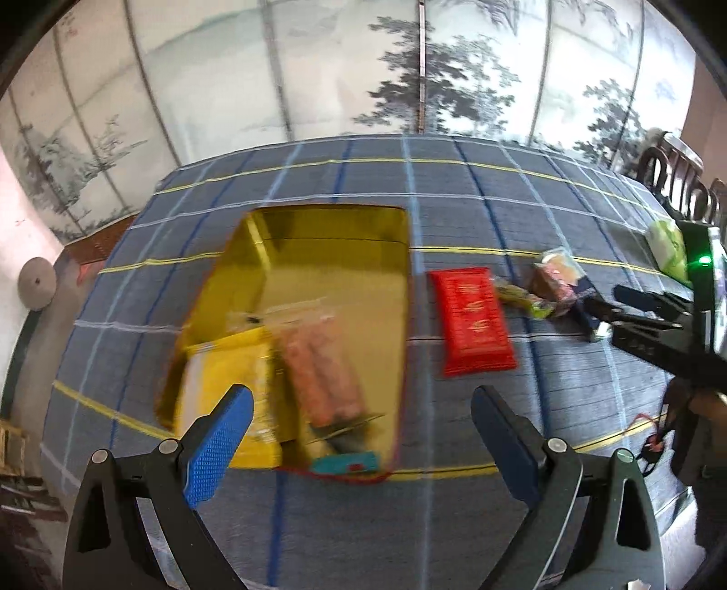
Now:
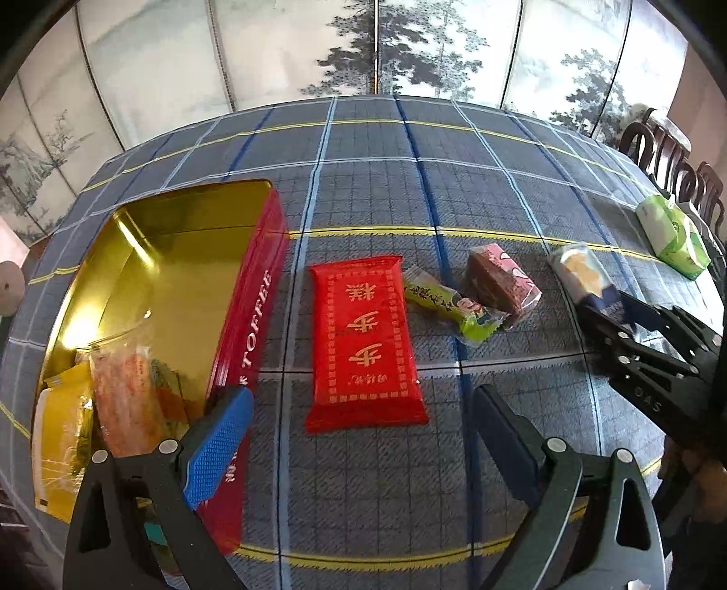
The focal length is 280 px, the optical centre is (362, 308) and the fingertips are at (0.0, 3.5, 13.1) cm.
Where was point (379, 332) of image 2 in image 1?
[485, 313]
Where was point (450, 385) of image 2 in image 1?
[524, 347]
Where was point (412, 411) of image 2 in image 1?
[509, 360]
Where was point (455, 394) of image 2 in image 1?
[528, 352]
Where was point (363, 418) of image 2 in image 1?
[480, 365]
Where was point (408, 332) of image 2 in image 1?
[500, 314]
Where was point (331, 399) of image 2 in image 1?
[462, 351]
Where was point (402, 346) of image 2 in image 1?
[500, 321]
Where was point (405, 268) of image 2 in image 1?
[490, 275]
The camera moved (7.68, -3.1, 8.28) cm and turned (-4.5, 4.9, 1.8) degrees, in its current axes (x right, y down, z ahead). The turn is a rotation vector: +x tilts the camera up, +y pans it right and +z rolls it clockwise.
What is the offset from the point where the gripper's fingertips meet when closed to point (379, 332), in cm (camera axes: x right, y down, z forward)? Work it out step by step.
Match in image 1: (485, 313)
Lens distortion: too large to triangulate
Depth ≈ 15.3 cm
Right of the camera = (x - centre x) × depth / focal length = (379 - 362) × 15.3 / 280 = 0.9 cm
Down from the camera = (y - centre y) × depth / focal length = (332 - 308) × 15.3 / 280 = 1.3 cm
Offset = (right, down, depth) - fingertips = (0.9, 1.3, 15.3) - (0.0, 3.5, 13.1) = (0.9, -2.2, 2.2) cm
Between the fingers? no
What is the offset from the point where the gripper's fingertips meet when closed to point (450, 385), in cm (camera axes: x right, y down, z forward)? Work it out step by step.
Match in image 1: (524, 347)
Lens distortion: noticeable, but triangulation still works here
With the camera's turn undone = (524, 347) rotated by (4.5, -4.9, -1.8) degrees = (493, 319)
Shift in y = 319 - 385 = -66 px
Pixels from centre = 319 - 308 = 11 px
Depth = (focal length × move down - pixels from centre × move ahead) / shift = (280 × (-3.1) - 11 × 8.28) / (-66) = (-868 - 91.08) / (-66) = -959.08 / (-66) = 14.5 cm
Right of the camera ≈ 4.9 cm
Down from the camera ≈ 4.3 cm
Offset = (right, down, depth) - fingertips = (4.9, 4.3, 14.5) - (0.0, 3.5, 13.1) = (4.9, 0.8, 1.4) cm
Between the fingers? maybe
